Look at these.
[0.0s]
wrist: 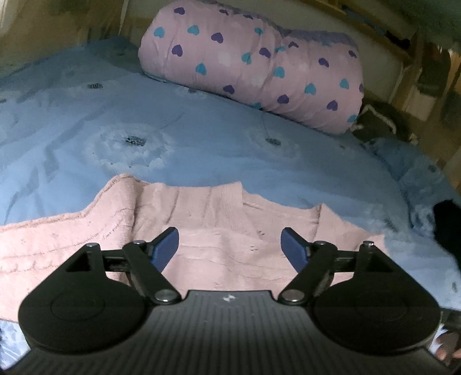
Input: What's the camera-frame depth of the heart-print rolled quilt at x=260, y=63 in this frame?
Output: 64.0 centimetres
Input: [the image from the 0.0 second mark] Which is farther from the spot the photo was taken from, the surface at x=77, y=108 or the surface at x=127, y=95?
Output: the surface at x=127, y=95
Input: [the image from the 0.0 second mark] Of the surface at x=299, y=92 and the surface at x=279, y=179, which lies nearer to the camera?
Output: the surface at x=279, y=179
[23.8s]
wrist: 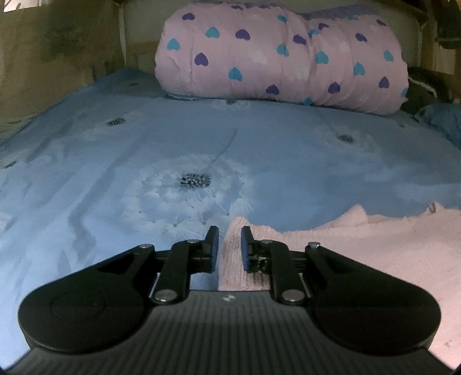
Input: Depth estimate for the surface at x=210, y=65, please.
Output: 56.5 centimetres
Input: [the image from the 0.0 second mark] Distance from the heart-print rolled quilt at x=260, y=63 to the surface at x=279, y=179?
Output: 43.9 centimetres
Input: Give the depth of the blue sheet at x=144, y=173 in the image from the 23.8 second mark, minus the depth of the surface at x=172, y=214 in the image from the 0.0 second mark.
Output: 4.2 centimetres
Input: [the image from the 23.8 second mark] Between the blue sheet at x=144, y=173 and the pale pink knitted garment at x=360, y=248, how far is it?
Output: 30.3 centimetres
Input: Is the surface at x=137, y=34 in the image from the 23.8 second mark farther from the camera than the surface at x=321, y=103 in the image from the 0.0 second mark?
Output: yes
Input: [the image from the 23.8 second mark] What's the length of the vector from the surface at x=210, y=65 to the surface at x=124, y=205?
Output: 48.7 centimetres
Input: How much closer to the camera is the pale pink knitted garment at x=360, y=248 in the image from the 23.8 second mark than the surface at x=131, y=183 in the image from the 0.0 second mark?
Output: 7.9 centimetres
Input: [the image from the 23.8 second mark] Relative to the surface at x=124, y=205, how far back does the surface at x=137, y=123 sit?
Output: 25.4 centimetres
